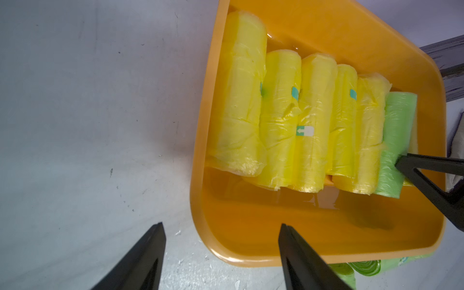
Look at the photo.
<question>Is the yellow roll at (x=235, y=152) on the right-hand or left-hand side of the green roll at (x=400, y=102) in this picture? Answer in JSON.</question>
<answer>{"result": "left"}</answer>
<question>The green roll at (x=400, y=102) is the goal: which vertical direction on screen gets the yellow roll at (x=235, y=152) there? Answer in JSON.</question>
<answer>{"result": "up"}</answer>
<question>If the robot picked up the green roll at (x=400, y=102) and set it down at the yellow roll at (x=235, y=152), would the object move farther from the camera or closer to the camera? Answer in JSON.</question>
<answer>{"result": "closer"}</answer>
